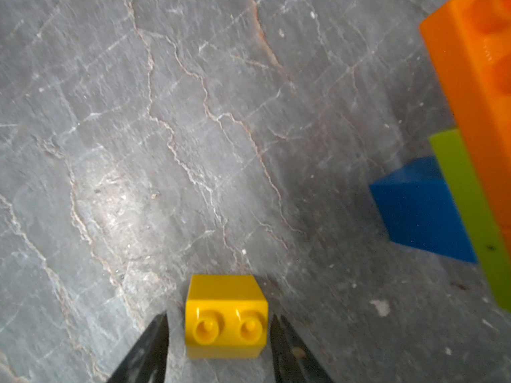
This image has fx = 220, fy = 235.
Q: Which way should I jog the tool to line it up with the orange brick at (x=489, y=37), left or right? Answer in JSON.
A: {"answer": "right"}
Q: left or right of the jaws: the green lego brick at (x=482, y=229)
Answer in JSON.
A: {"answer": "right"}
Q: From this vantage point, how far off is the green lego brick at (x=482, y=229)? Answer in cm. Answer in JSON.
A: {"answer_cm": 7}
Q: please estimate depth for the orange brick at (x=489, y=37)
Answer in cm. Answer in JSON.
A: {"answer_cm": 6}
